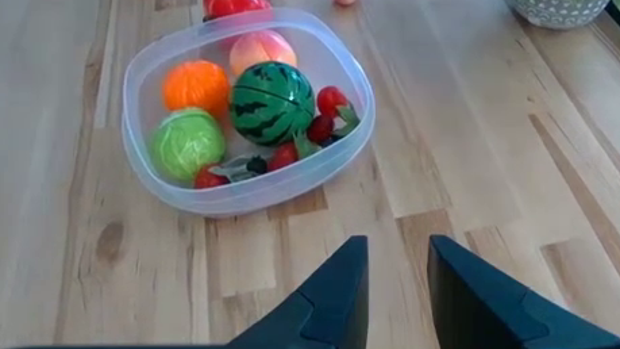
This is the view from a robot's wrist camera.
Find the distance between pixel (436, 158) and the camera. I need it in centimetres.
Close to 33.5cm.
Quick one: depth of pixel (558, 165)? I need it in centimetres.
It's about 32.1cm away.
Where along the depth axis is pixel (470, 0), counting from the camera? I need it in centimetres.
45.0cm from the camera.
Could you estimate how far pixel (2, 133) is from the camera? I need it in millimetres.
392mm, roughly.
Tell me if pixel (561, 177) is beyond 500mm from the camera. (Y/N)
N
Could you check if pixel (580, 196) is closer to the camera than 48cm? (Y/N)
Y
